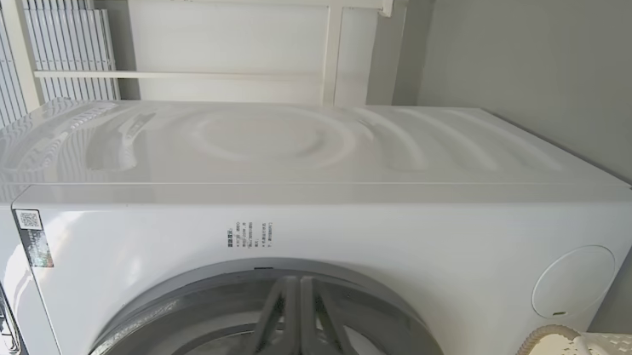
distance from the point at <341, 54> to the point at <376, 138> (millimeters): 784
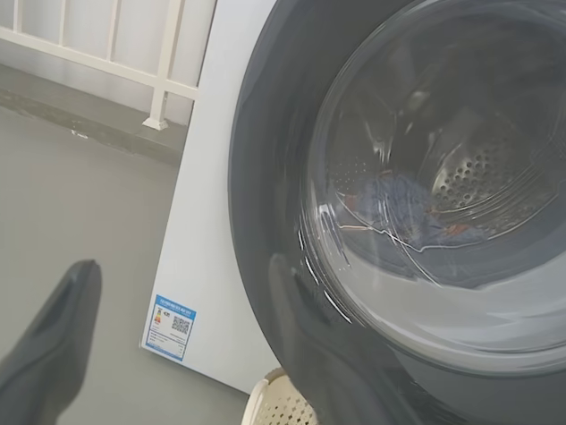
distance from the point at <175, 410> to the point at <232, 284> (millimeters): 219
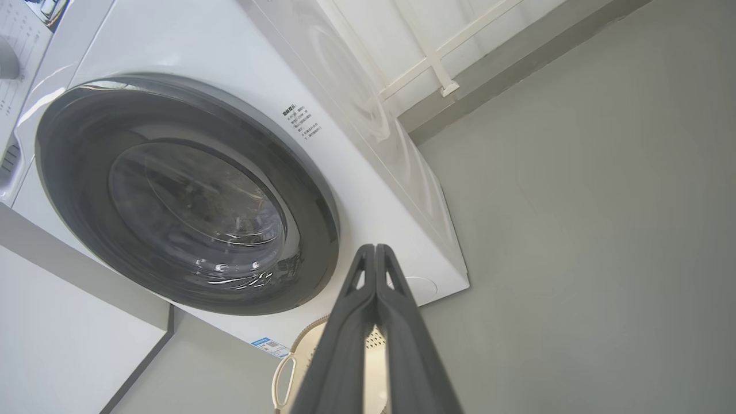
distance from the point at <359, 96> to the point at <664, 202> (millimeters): 582
